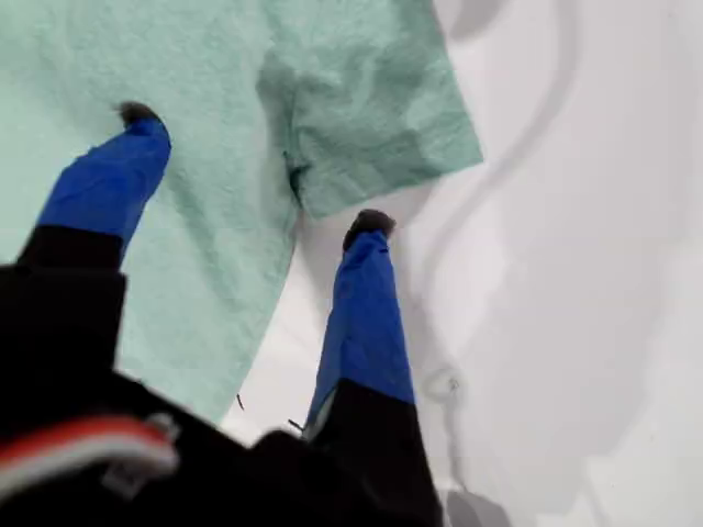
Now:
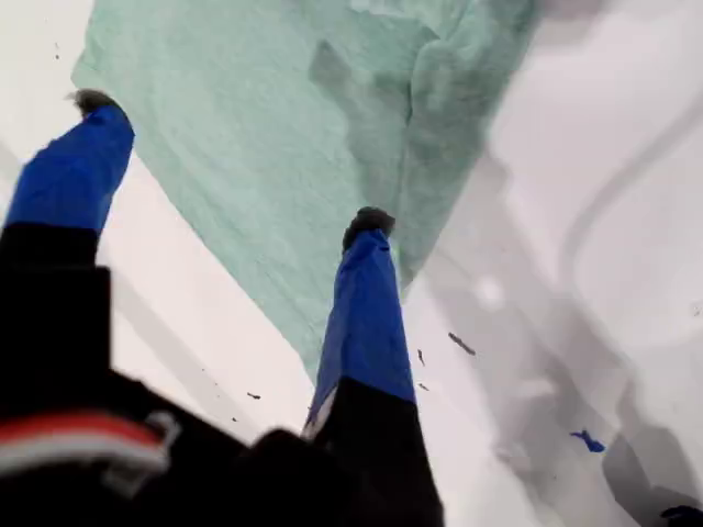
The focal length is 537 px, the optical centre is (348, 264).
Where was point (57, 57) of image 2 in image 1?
out of view
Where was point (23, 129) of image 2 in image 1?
out of view
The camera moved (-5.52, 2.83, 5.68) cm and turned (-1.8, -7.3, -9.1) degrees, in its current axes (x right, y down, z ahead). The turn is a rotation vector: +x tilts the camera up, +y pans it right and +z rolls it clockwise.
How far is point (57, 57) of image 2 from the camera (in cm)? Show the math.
Same point in image 1: out of view, so can't triangulate
Depth by eye ≈ 37.1 cm
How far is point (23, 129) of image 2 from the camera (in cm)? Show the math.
Same point in image 1: out of view, so can't triangulate
Depth by eye ≈ 41.2 cm
